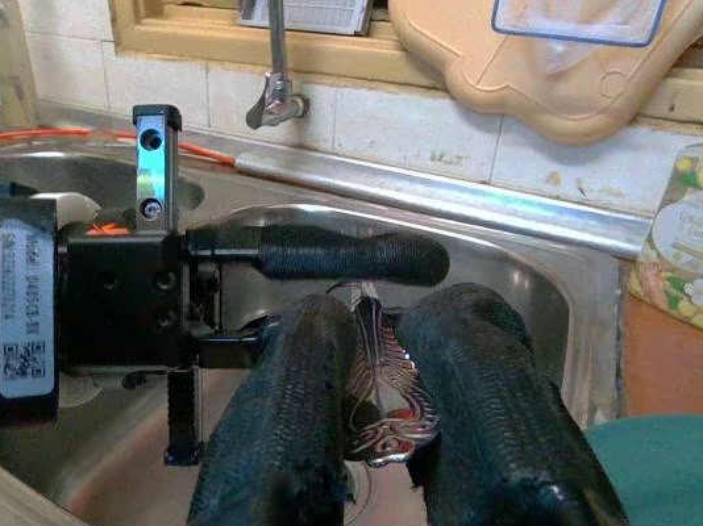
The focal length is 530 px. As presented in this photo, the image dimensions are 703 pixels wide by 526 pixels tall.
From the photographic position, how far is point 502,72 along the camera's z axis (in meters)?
0.493

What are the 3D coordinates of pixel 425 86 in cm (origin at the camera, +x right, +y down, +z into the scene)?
(7.8, -18.6, 55.7)

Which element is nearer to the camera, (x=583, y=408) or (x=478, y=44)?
(x=583, y=408)

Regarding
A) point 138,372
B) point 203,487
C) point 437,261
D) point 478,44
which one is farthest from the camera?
point 478,44

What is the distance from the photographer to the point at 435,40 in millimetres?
516

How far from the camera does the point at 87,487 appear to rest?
1.371ft

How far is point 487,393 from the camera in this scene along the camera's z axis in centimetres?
6.6

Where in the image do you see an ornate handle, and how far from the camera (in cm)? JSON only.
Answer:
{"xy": [379, 395], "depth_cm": 9.3}

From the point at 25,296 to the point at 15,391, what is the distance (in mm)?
19

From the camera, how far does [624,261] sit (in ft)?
1.565

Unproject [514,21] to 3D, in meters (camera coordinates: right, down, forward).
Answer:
(0.134, -0.200, 0.438)

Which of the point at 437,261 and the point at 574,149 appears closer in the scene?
the point at 437,261

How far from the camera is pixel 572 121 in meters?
0.479

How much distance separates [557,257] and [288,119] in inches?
12.81

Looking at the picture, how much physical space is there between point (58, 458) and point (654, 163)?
0.562 meters

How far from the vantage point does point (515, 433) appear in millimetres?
61

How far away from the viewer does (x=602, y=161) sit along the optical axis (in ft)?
1.636

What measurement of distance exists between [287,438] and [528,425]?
0.028 meters
